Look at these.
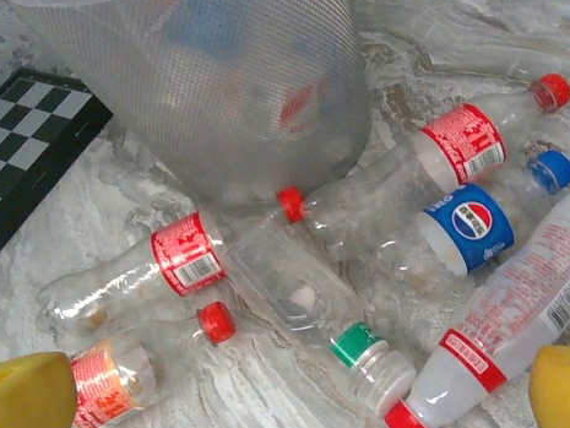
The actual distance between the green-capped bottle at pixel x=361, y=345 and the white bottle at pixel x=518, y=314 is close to 9.9 centimeters.
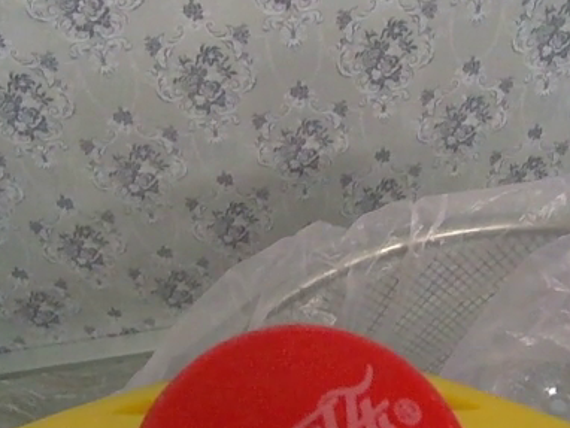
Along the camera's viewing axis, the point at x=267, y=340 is 6.6 centimeters out.
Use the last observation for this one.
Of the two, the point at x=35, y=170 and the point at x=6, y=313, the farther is the point at x=6, y=313.
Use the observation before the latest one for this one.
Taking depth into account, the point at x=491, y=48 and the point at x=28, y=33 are 63.6 centimeters apart.
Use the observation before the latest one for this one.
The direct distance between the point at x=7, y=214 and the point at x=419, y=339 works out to 45.5 centimeters.
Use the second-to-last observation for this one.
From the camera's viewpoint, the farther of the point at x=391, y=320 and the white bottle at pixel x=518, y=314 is the point at x=391, y=320.
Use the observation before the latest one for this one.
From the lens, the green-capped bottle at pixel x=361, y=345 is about 31.5 centimeters away.
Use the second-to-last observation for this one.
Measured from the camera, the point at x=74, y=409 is 9.9 centimeters away.
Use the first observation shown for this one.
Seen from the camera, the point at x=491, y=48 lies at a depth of 48.1 centimeters.
